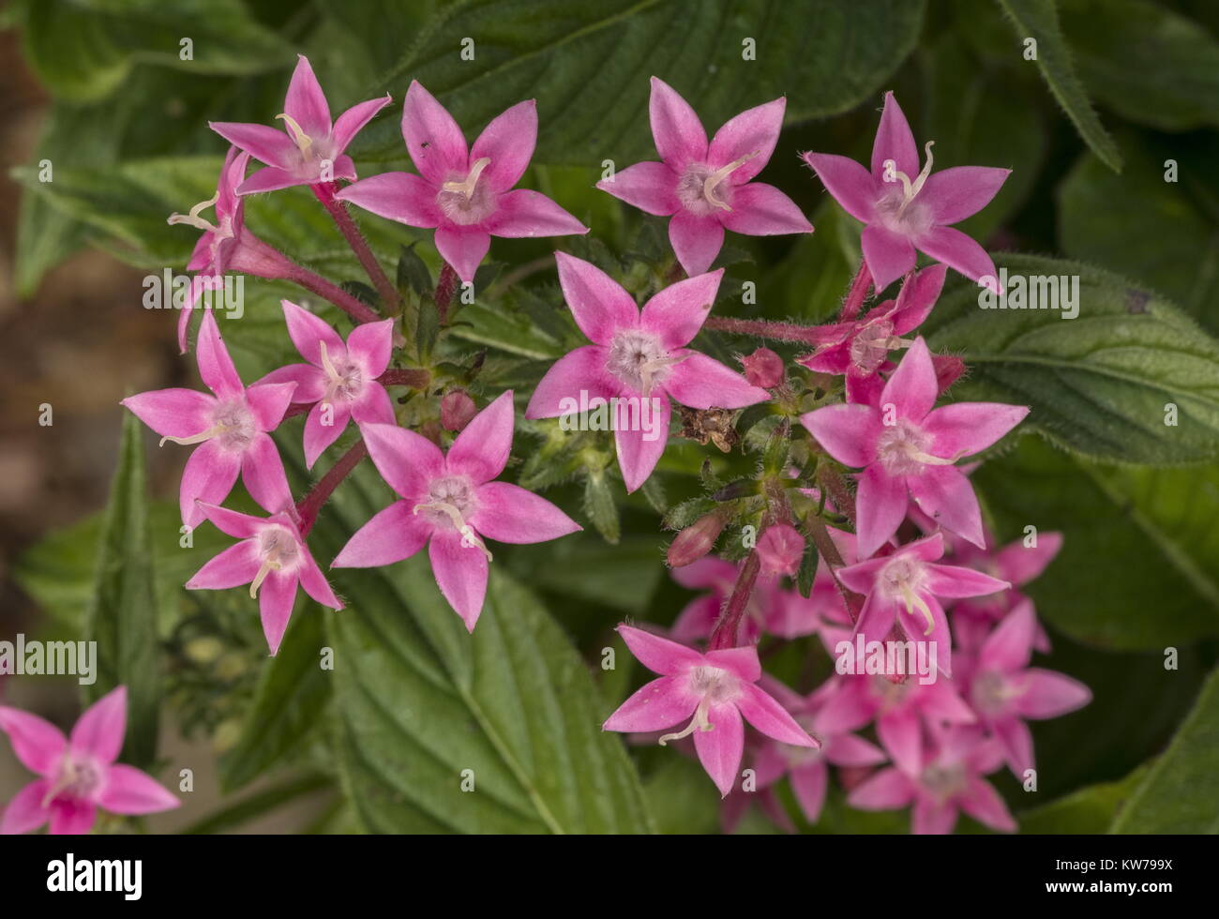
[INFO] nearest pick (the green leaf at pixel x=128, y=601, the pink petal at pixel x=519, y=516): the pink petal
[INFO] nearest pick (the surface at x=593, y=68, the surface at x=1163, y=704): the surface at x=593, y=68
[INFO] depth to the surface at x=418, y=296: 10.7 centimetres
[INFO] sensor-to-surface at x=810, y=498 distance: 10.6 centimetres
